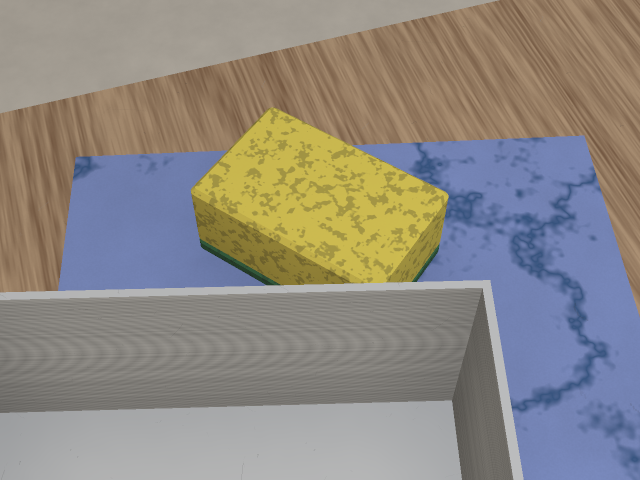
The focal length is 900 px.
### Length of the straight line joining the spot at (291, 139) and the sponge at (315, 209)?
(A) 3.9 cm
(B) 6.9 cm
A

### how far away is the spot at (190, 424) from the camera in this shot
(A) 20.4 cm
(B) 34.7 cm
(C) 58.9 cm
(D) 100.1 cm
B

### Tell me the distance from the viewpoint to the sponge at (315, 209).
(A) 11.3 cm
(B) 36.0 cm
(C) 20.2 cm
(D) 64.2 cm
B

